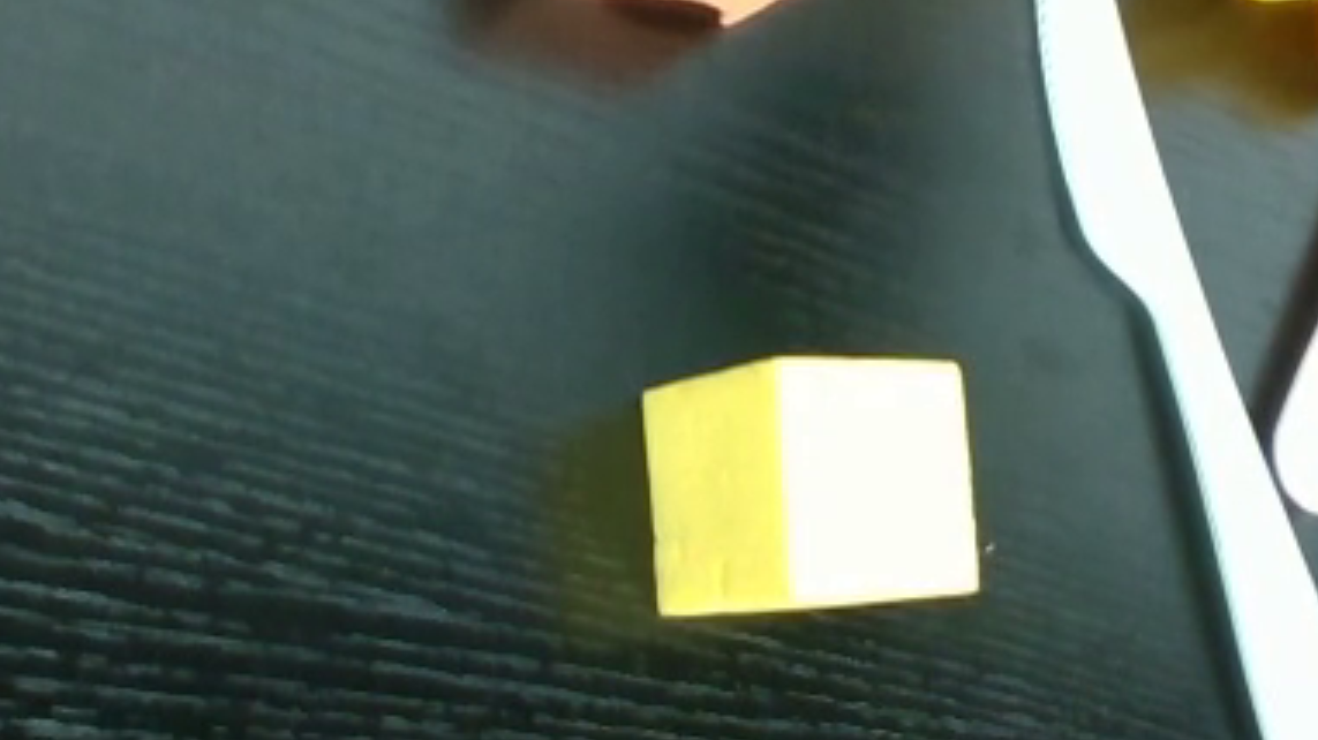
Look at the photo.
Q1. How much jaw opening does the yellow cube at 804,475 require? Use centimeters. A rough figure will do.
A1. Close to 5 centimeters.

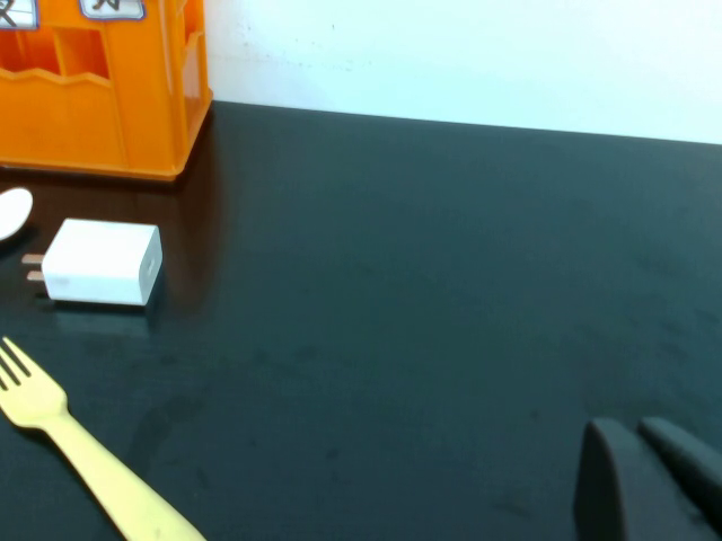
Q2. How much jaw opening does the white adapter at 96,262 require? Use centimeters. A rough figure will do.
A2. Close to 5 centimeters.

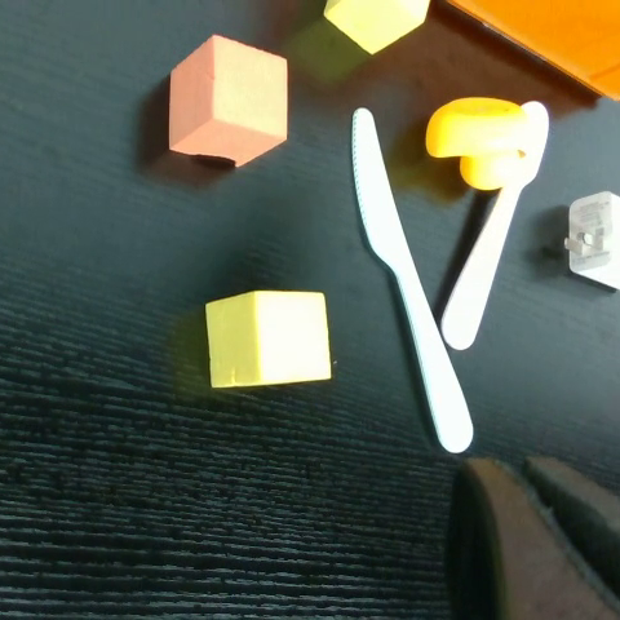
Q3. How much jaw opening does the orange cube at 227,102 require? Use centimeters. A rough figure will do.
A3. Close to 5 centimeters.

